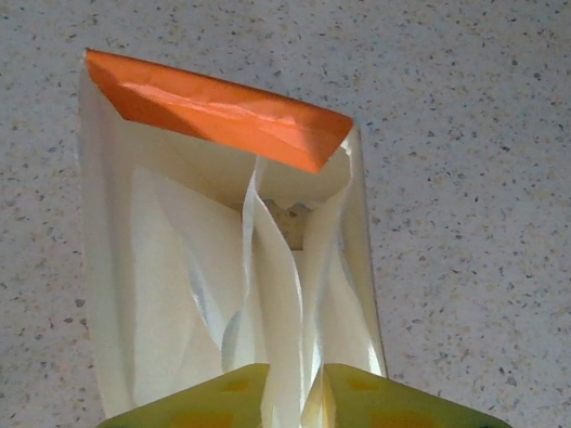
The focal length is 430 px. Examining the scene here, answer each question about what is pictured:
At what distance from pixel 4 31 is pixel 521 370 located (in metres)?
0.304

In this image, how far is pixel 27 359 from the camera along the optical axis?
0.614ft

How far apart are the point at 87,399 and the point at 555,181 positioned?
253 millimetres

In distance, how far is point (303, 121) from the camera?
74 mm

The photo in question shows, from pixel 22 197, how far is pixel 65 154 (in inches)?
1.11

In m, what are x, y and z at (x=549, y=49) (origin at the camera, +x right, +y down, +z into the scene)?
(0.146, -0.091, 0.233)

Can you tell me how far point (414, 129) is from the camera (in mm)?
219

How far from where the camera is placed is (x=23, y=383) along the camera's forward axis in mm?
185

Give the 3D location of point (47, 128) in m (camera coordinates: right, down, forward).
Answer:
(-0.115, -0.041, 0.206)

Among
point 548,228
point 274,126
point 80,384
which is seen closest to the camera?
point 274,126

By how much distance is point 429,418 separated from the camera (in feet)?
0.218

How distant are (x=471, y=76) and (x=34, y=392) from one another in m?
0.264

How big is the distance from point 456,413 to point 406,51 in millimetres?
203

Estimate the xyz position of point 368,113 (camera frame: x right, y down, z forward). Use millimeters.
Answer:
(43, -52, 219)

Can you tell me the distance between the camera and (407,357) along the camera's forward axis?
199mm

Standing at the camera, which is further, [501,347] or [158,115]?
[501,347]

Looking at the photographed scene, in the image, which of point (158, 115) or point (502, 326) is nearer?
point (158, 115)

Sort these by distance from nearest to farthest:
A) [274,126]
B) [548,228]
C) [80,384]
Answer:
[274,126]
[80,384]
[548,228]

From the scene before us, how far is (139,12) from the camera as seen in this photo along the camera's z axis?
0.719 feet

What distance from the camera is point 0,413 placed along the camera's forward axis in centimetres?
18.3

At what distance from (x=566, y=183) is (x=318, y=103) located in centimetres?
13.7

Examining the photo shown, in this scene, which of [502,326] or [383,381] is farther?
[502,326]

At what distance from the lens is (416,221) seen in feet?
0.692
